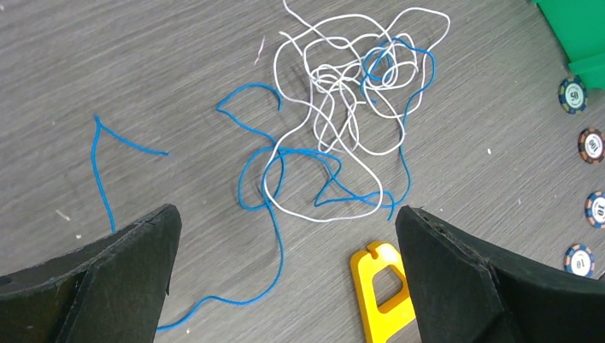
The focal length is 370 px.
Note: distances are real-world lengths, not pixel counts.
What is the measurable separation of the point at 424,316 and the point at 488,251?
3.8cm

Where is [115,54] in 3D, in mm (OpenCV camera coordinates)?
(-135, -85, 264)

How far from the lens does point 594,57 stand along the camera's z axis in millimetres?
373

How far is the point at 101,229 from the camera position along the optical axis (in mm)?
257

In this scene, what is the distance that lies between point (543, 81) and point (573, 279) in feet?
1.287

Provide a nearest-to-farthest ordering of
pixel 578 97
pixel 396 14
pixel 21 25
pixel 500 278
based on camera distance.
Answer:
pixel 500 278 < pixel 21 25 < pixel 396 14 < pixel 578 97

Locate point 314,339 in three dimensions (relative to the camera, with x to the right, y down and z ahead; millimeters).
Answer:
(10, 136, 300)

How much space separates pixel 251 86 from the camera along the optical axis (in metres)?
0.294

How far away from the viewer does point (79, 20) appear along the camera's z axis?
0.845 ft

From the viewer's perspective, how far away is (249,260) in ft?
0.942

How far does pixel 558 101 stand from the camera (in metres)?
0.396

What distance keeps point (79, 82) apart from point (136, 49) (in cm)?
4.6

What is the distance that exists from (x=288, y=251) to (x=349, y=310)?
0.243ft

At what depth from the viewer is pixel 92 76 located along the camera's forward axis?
25.9cm

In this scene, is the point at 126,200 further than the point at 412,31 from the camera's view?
No

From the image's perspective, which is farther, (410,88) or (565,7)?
(565,7)

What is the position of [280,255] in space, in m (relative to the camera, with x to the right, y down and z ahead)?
(-0.017, 0.066, 0.295)

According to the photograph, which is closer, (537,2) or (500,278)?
(500,278)

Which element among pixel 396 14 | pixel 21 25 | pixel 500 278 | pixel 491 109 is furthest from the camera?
pixel 491 109

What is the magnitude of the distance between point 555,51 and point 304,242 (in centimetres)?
34.5

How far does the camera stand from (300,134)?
30.4 cm

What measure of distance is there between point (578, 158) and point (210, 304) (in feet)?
1.333

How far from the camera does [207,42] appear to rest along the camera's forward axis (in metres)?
0.285
